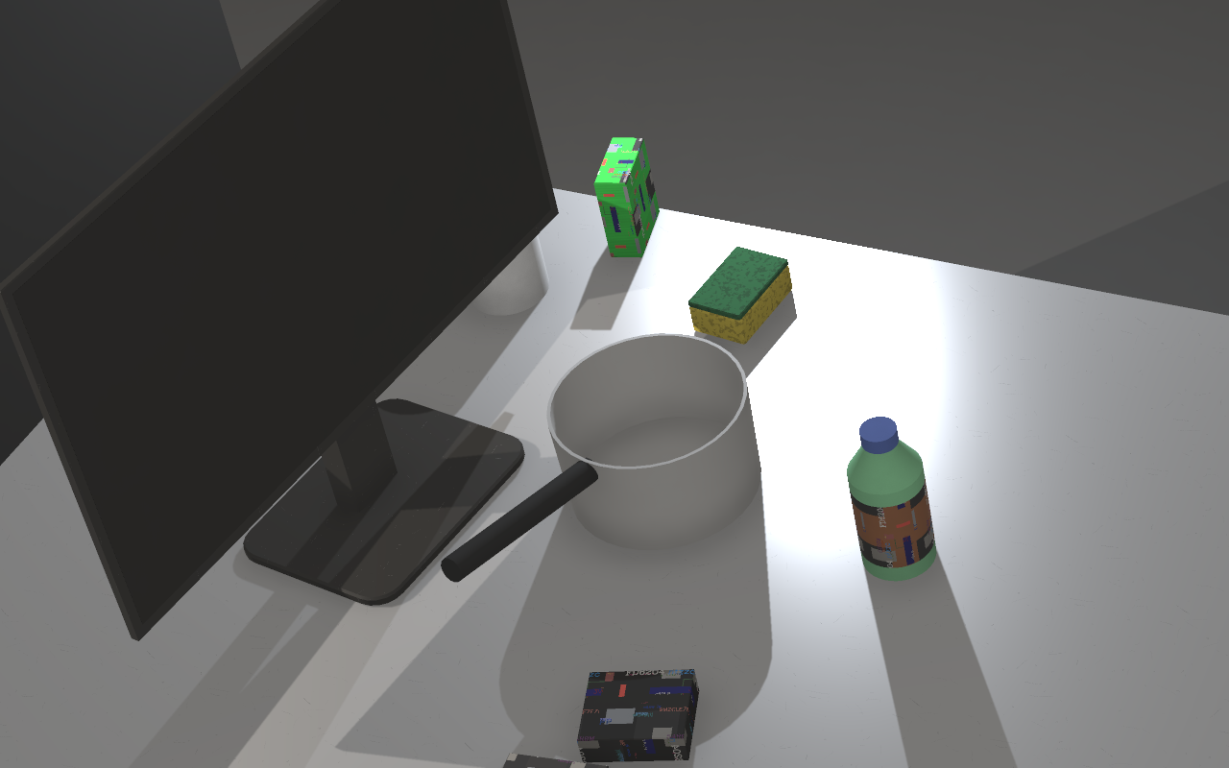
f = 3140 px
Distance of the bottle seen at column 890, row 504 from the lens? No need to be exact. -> 2.5 m.
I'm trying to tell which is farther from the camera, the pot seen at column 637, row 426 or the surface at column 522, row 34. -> The surface at column 522, row 34.
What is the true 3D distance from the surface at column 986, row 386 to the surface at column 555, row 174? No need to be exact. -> 1.5 m.
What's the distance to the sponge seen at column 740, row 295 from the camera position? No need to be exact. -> 2.8 m.
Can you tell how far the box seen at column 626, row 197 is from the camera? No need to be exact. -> 2.9 m.
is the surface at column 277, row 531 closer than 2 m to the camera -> No.
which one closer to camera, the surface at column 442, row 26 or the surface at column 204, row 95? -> The surface at column 442, row 26.
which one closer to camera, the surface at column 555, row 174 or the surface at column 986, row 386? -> The surface at column 986, row 386.
